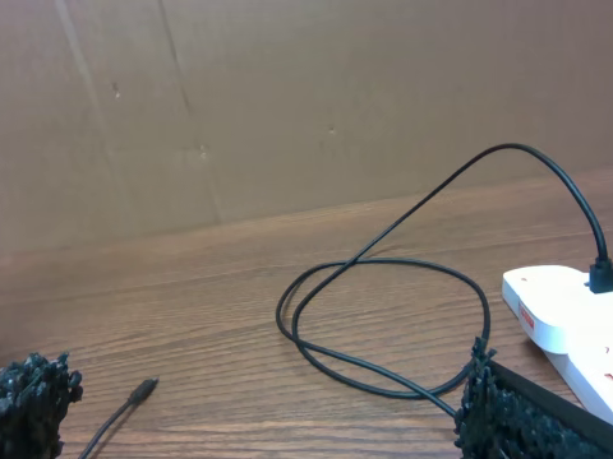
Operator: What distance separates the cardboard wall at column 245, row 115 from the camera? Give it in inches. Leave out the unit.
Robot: 23.0
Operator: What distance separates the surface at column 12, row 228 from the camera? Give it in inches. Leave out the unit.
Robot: 26.2
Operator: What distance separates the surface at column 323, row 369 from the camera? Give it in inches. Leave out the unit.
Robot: 13.5
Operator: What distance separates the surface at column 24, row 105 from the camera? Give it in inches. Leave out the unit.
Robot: 22.9
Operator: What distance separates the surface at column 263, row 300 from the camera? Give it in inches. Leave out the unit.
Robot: 17.7
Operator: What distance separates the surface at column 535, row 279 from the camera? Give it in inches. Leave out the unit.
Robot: 14.3
